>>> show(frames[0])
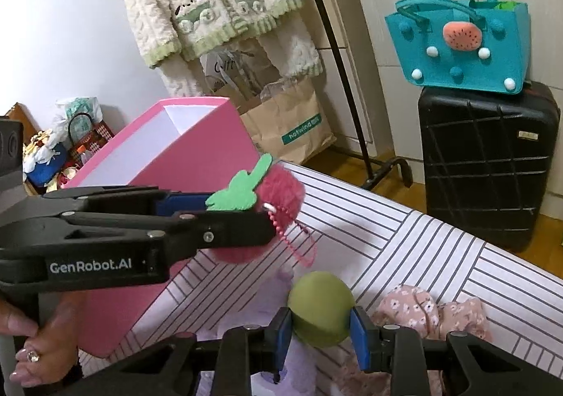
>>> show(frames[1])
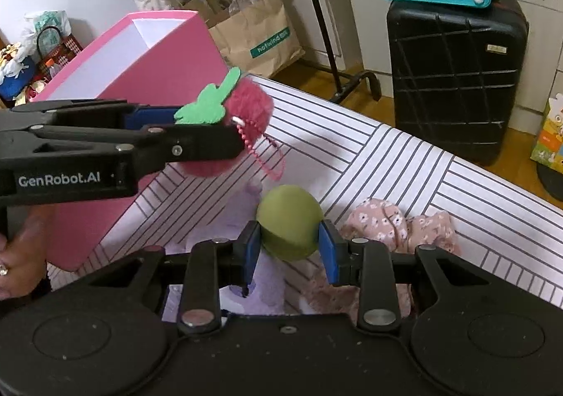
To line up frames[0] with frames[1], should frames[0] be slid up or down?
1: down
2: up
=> 2
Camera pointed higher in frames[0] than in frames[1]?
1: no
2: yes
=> 2
